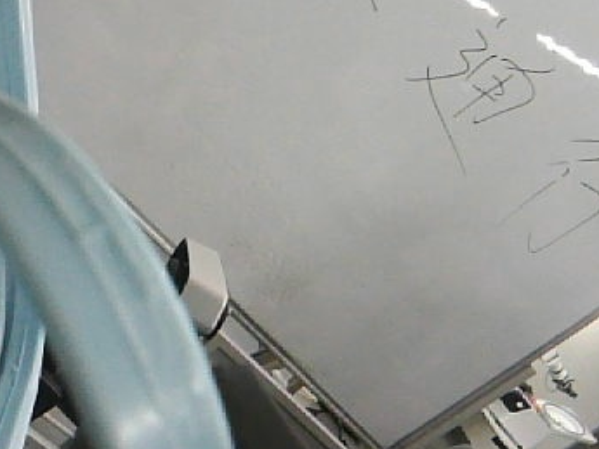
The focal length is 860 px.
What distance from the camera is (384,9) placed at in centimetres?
116.1

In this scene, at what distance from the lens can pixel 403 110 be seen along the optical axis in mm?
1228

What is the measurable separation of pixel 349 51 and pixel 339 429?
26.04 inches

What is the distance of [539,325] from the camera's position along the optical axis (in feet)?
4.71

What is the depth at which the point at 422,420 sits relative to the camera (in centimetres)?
148.3

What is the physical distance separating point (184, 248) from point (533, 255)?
1013 millimetres

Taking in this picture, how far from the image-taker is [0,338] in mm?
323

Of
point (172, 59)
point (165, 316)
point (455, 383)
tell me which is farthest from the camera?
point (455, 383)

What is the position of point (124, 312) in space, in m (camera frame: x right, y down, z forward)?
(-0.018, 0.009, 0.086)

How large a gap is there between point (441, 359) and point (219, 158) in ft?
1.68

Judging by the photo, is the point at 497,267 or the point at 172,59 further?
the point at 497,267

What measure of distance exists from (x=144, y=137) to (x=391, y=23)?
0.37 metres

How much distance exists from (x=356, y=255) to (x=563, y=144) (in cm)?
33.3

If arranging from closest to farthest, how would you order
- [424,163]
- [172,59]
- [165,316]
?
[165,316] < [172,59] < [424,163]

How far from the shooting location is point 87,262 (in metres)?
0.09

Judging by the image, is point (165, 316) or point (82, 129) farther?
point (82, 129)

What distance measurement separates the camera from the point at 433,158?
4.165 ft

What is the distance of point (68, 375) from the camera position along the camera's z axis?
0.09 m

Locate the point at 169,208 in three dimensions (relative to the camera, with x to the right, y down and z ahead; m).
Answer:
(-0.188, -0.023, 1.228)

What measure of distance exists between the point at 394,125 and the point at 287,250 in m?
0.24

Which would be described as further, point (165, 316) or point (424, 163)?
point (424, 163)

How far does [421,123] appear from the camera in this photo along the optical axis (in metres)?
1.24

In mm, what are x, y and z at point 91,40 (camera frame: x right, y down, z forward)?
(-275, -245, 1110)
